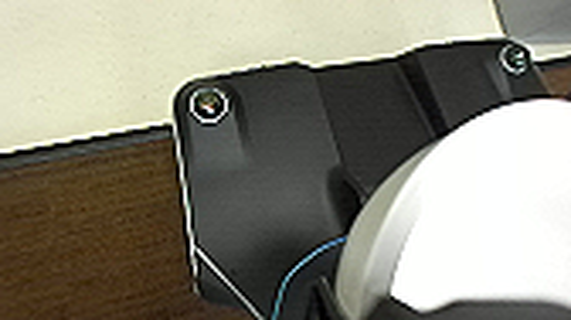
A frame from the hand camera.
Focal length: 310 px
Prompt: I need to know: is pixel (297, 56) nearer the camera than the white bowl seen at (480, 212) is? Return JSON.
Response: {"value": false}

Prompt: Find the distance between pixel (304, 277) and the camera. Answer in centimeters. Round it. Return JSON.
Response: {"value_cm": 40}

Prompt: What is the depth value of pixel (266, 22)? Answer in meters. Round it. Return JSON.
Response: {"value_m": 0.81}

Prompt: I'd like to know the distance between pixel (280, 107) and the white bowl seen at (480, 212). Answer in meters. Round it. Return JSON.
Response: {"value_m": 0.36}

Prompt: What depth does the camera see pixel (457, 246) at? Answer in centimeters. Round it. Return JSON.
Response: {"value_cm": 14}

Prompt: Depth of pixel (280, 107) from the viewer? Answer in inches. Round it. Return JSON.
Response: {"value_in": 19}

